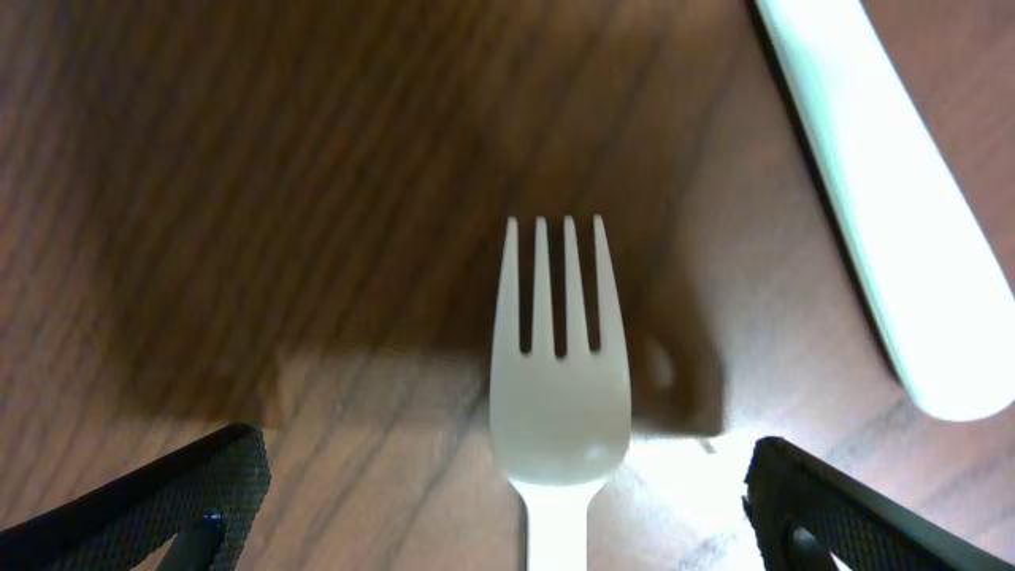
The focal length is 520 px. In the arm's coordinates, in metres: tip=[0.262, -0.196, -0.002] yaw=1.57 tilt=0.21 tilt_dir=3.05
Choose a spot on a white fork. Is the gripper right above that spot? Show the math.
White fork: pixel (559, 397)
Spot straight below the gripper: (501, 469)
Gap right in the image: about 0.010 m
Gap up in the image: about 0.014 m
Image right, in the arm's axes = (cos(yaw), sin(yaw)) = (cos(1.57), sin(1.57)) = (0.001, 1.000)
Image up, in the arm's axes = (-sin(yaw), cos(yaw)) = (-1.000, 0.001)
Move = gap right * image right + gap up * image up = 0.010 * (0.001, 1.000) + 0.014 * (-1.000, 0.001) = (-0.014, 0.010) m
New position = tip + move = (0.262, -0.196) + (-0.014, 0.010) = (0.248, -0.186) m
Length of the move = sqrt((-0.014)^2 + 0.010^2) = 0.017 m
Lined up (within 0.02 m)? 0.017 < 0.02, so yes
